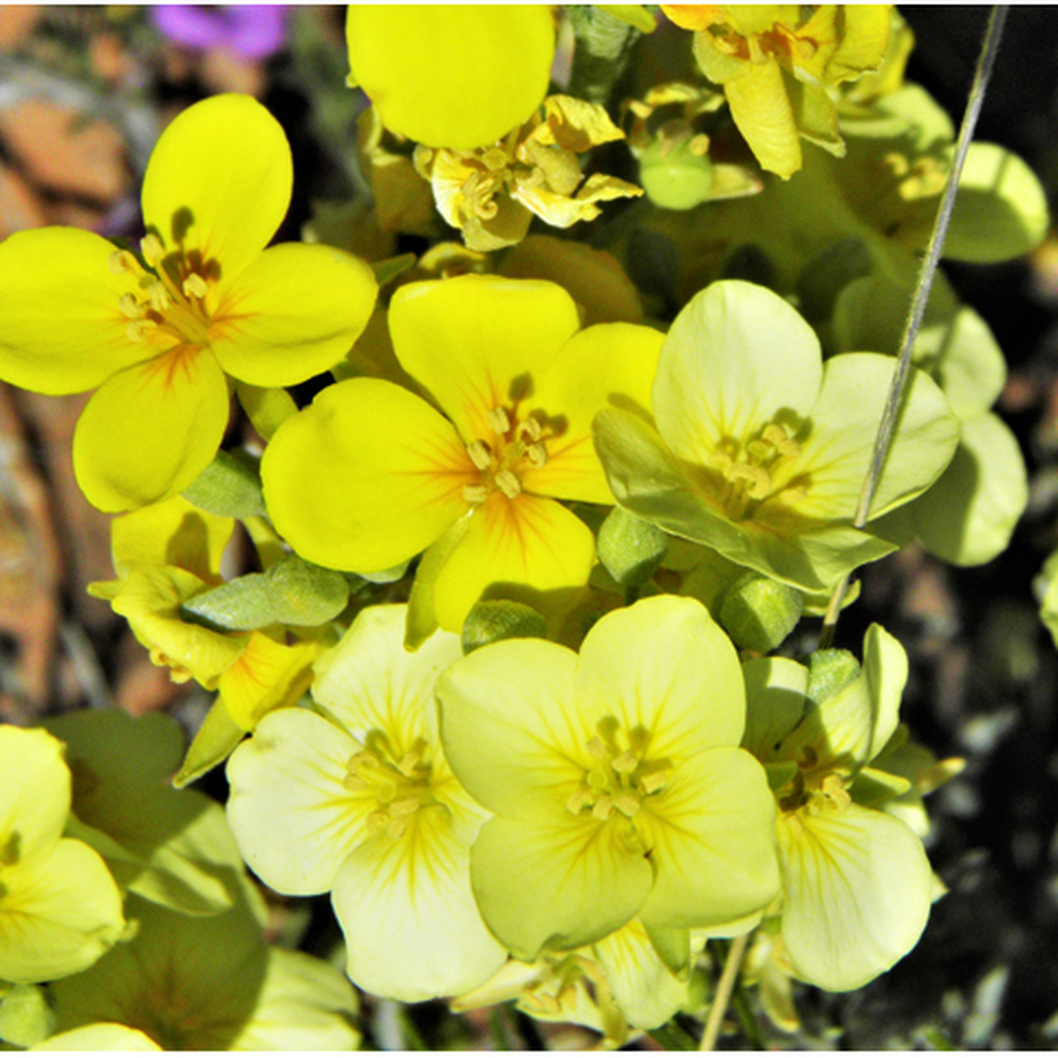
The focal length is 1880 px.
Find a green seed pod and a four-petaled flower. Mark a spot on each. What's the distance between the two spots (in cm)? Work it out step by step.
Green seed pod: at (761, 611), depth ≈ 9.4 cm
Four-petaled flower: at (170, 307), depth ≈ 9.8 cm
Offset across the image ≈ 3.4 cm
Depth offset = 9.8 - 9.4 = 0.4 cm
Distance = √(offset across the image² + depth offset²) = √(3.4² + 0.4²) = 3.4 cm
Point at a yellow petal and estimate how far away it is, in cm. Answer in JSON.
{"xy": [364, 477], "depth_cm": 9.5}
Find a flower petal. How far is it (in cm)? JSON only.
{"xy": [708, 519], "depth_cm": 9.3}
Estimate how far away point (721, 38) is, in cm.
9.7
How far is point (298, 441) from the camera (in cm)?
9.2
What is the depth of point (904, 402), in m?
0.098
